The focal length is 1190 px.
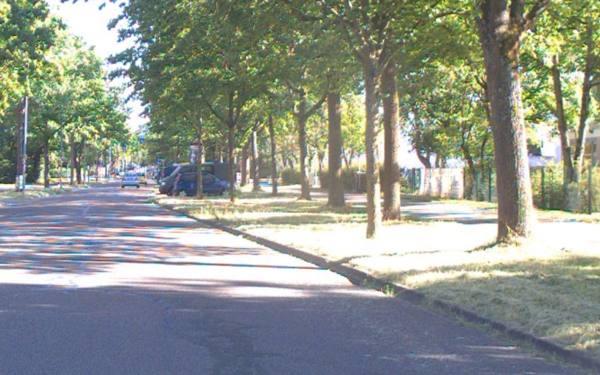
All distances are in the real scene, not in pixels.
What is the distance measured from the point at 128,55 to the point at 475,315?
39.8 m

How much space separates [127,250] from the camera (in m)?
23.2

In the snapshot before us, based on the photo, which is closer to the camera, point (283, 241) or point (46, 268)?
point (46, 268)

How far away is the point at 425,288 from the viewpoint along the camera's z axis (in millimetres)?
15854

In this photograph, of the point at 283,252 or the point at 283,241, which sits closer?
the point at 283,252

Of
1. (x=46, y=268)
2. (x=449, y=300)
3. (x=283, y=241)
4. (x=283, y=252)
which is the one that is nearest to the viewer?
(x=449, y=300)

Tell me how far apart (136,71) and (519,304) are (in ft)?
126

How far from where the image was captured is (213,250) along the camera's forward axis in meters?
23.7

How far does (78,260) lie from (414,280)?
634 cm

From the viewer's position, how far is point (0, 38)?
1925 inches

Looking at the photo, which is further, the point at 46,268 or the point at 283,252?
the point at 283,252

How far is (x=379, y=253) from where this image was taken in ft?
68.2

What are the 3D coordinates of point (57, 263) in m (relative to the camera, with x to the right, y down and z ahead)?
(-3.98, 1.20, 19.22)

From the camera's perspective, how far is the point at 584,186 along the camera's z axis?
1685 inches

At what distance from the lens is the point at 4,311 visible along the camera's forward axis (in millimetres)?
12615

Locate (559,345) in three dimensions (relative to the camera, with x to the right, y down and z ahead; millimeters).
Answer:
(2298, 1339, 10999)

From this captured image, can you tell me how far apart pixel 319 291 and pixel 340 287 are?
0.80m

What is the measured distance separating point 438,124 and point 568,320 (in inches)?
2135

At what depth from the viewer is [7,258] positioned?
1959 centimetres

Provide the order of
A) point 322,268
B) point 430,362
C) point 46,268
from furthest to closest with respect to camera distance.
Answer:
point 322,268
point 46,268
point 430,362

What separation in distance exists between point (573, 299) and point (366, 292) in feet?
10.9

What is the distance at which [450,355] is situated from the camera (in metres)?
10.6

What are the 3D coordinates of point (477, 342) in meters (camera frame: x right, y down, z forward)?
(1.64, 1.39, 11.46)
